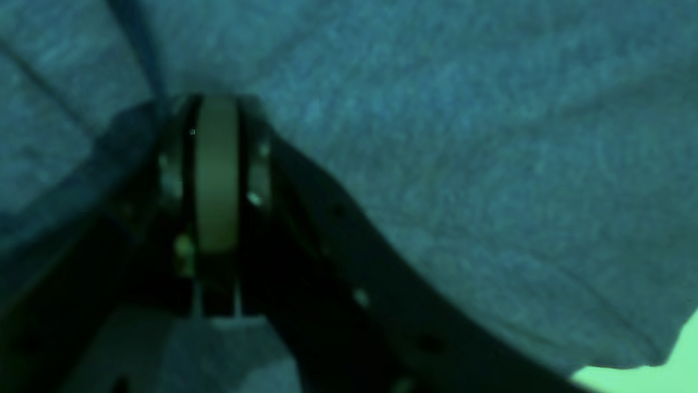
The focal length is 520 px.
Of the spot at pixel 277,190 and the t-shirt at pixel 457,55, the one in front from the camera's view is the spot at pixel 277,190.
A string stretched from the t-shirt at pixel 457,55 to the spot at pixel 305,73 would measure 45 mm.
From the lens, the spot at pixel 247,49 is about 114 mm away.
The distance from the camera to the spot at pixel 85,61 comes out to 96 mm.
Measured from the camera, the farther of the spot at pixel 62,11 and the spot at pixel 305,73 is the spot at pixel 305,73.
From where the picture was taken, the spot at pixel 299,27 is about 119 mm away.
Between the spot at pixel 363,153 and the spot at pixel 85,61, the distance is 70 mm.
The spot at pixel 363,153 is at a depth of 135 mm.
